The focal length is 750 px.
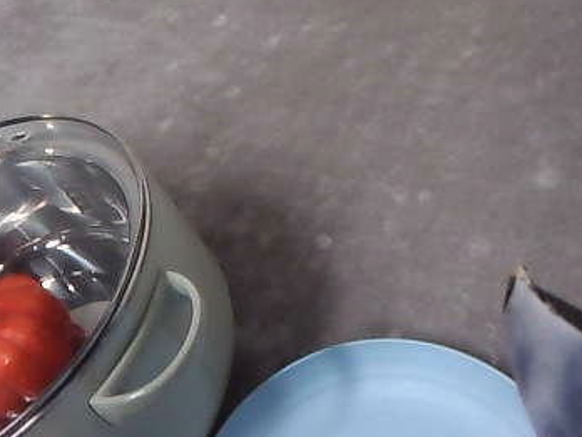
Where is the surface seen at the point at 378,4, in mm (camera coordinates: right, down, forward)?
(77, -188, 652)

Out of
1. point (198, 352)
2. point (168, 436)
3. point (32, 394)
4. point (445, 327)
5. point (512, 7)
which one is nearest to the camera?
point (198, 352)

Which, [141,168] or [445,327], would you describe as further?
[445,327]

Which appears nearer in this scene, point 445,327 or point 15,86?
point 445,327

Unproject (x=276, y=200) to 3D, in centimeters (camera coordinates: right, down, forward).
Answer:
(-1.0, -1.3, 54.9)

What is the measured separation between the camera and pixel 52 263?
1.703 ft

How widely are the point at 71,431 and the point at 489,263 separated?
0.835ft

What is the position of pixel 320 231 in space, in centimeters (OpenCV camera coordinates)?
(2.0, 0.9, 51.6)

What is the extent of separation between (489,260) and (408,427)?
0.112 metres

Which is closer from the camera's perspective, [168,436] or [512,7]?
[168,436]

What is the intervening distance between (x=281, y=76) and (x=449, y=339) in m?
0.288

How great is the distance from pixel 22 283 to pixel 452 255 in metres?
0.257

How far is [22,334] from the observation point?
1.338ft

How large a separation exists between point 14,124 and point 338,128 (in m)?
0.238

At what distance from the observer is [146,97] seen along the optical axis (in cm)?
68.1

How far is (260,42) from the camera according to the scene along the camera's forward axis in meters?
0.677

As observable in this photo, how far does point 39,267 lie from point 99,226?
0.058 meters

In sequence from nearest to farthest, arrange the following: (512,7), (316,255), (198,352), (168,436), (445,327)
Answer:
(198,352) → (168,436) → (445,327) → (316,255) → (512,7)

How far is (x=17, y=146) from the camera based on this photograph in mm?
466

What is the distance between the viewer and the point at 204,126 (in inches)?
24.74

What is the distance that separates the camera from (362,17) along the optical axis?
25.57 inches

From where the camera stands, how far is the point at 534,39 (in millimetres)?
561

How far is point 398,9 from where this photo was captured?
639 mm
